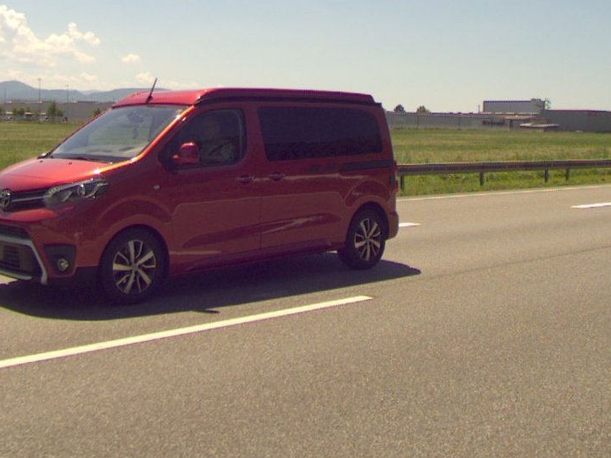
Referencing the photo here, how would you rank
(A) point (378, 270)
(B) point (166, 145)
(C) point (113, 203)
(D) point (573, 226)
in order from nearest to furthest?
(C) point (113, 203) → (B) point (166, 145) → (A) point (378, 270) → (D) point (573, 226)

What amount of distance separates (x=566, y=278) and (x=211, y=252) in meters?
3.81

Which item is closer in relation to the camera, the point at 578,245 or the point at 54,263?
the point at 54,263

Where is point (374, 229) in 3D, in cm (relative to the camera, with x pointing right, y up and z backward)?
(77, 1, -993)

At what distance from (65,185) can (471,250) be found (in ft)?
18.5

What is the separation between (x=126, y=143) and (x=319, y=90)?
2.22m

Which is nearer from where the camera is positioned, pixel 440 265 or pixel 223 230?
pixel 223 230

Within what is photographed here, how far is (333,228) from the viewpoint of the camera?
9.35m

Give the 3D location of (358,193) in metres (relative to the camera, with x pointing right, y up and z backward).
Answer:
(0.58, 0.39, -9.62)

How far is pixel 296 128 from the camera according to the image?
8975 mm

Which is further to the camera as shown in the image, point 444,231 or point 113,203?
point 444,231

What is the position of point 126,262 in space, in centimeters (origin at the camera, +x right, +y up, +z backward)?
(-159, -29, -748)

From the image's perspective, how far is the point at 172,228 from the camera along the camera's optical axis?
25.4ft

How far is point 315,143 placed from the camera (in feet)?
30.3

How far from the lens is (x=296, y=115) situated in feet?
29.3

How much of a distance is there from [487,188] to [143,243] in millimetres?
18526

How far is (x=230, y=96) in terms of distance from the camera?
836 cm

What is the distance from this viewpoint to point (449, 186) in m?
24.3

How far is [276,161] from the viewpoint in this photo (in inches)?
341

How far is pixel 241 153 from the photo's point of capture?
28.1ft

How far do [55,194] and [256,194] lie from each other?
6.49 ft

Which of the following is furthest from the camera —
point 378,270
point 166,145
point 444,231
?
point 444,231

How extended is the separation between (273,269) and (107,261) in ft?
7.90
